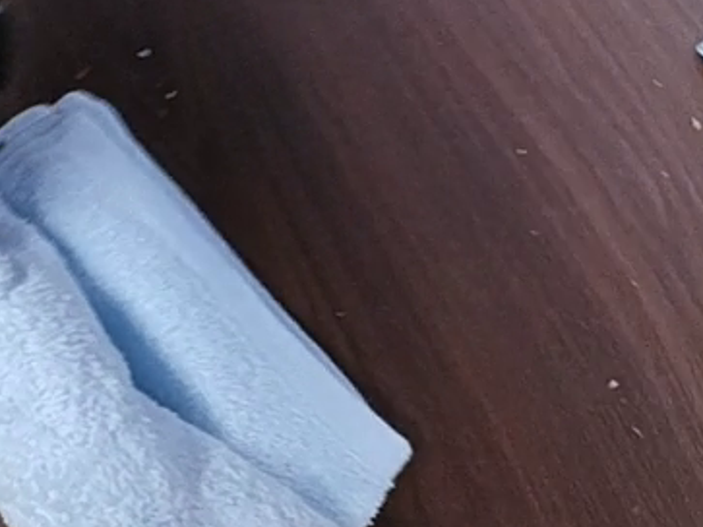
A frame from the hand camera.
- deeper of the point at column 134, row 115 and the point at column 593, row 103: point at column 593, row 103
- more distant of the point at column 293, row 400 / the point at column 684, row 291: point at column 684, row 291
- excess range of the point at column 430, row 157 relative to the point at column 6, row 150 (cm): 7.7
